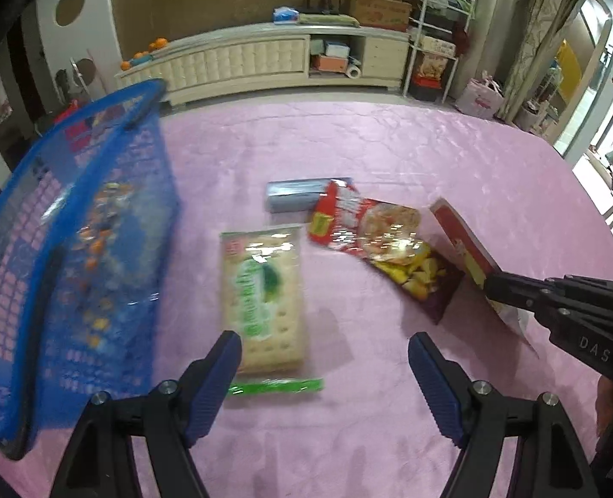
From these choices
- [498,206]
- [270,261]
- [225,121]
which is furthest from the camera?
[225,121]

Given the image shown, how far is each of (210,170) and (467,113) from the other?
65.18 inches

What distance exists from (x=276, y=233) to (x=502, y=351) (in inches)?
8.43

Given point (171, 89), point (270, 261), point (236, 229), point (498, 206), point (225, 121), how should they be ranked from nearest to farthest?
1. point (270, 261)
2. point (236, 229)
3. point (498, 206)
4. point (225, 121)
5. point (171, 89)

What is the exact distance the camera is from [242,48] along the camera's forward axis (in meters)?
1.023

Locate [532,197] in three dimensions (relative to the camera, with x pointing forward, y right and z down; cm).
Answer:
(26.9, 32.4, -8.1)

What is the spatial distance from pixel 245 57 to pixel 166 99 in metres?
0.501

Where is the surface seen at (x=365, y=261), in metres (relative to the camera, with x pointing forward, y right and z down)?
(0.209, 0.048, 0.010)

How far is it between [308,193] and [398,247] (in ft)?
0.290

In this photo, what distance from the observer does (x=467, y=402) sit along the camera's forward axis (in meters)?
0.057

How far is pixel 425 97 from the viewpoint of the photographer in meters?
1.288

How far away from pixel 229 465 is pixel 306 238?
0.186 metres

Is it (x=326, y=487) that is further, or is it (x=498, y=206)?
(x=498, y=206)

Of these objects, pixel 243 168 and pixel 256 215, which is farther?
pixel 243 168

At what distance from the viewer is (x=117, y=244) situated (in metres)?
0.113

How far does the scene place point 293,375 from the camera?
0.158 m

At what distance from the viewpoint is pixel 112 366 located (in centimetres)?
9.7

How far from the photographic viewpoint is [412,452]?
12.6 centimetres

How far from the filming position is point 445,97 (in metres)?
1.281

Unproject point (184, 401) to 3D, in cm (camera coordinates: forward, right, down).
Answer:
(6.4, -3.8, 4.5)

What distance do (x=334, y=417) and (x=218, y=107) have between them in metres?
1.442

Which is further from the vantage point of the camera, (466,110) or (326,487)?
(466,110)

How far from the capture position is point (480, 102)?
1.151m
